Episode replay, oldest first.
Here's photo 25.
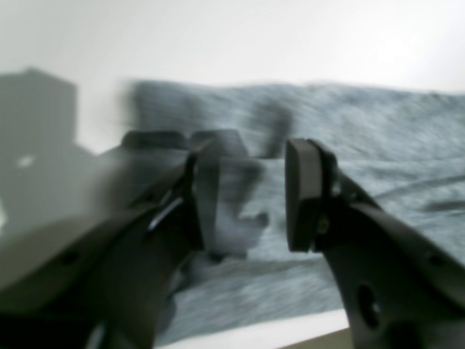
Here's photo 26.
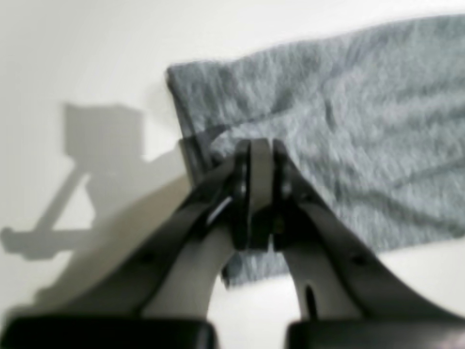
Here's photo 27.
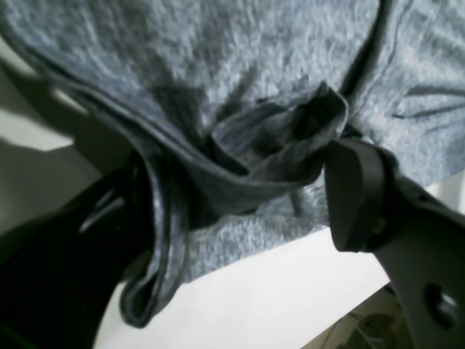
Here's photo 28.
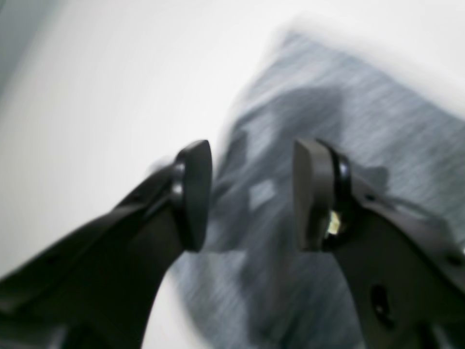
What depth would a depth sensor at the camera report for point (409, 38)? approx. 149 millimeters
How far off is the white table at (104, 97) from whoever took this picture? approx. 304 millimeters
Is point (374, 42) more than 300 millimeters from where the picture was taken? no
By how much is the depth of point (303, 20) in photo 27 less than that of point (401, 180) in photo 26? 64 millimeters
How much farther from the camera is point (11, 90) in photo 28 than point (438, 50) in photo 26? 226 millimeters
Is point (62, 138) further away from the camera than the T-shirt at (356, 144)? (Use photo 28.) yes
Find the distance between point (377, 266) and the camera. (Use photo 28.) approx. 68 millimeters
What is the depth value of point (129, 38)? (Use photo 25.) approx. 149 millimeters
